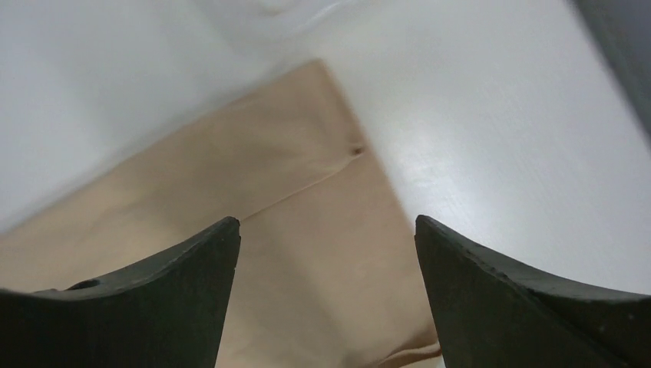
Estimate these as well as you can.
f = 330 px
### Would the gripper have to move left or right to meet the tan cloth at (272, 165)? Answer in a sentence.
It's left for the tan cloth at (272, 165).

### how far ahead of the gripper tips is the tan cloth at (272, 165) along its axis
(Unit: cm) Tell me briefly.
12.6 cm ahead.

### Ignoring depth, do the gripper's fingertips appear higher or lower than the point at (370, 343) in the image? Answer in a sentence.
The gripper's fingertips are higher in the image.

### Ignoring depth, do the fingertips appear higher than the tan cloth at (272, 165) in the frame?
No.

